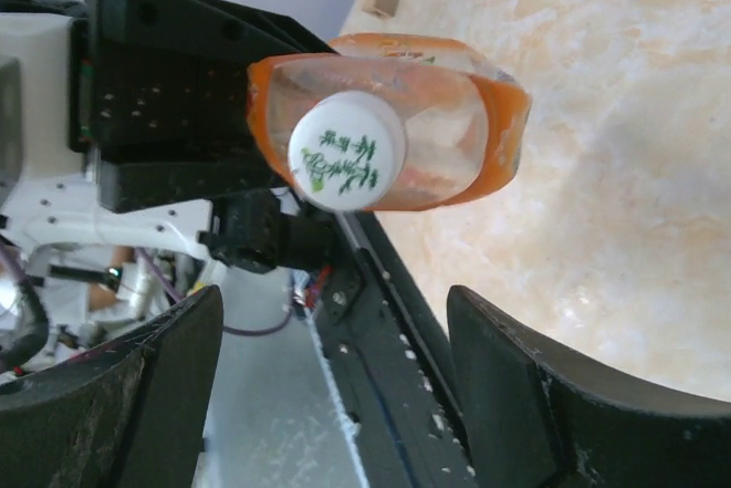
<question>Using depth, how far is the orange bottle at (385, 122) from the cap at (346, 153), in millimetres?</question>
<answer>13</answer>
